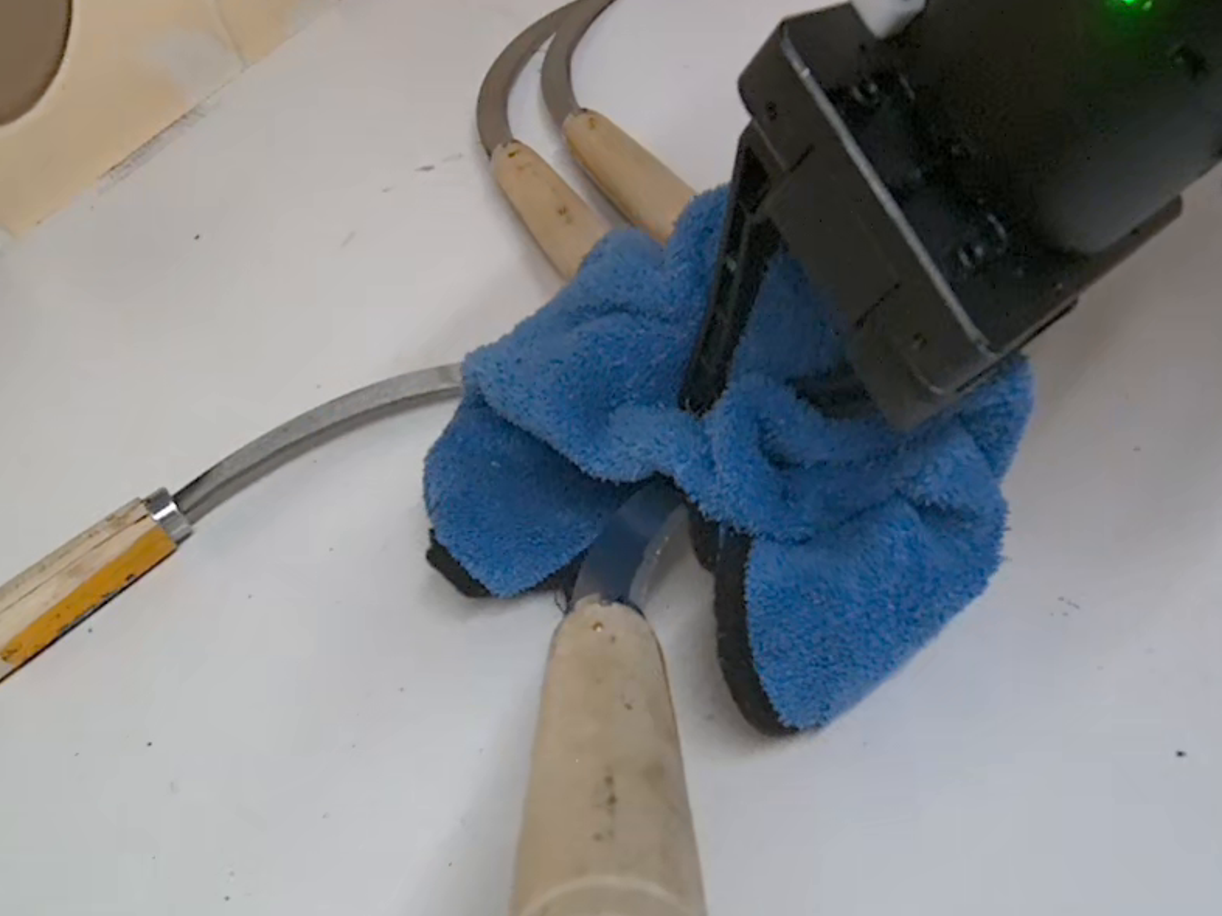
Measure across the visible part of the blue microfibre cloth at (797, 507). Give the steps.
Actual size ~ 13.9 cm
Edge pixels: (505, 337), (964, 604)
Size in pixels = sqrt((964 - 505)**2 + (604 - 337)**2) = 531 px
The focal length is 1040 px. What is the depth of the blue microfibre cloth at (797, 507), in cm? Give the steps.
Depth = focal length * actual size / size in pixels = 1040 * 13.9 / 531 = 27.2 cm
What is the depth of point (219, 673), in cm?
32.3
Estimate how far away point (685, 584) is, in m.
0.294
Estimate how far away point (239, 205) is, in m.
0.516
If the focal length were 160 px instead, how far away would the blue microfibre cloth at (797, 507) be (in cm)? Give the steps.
Depth = focal length * actual size / size in pixels = 160 * 13.9 / 531 = 4.2 cm
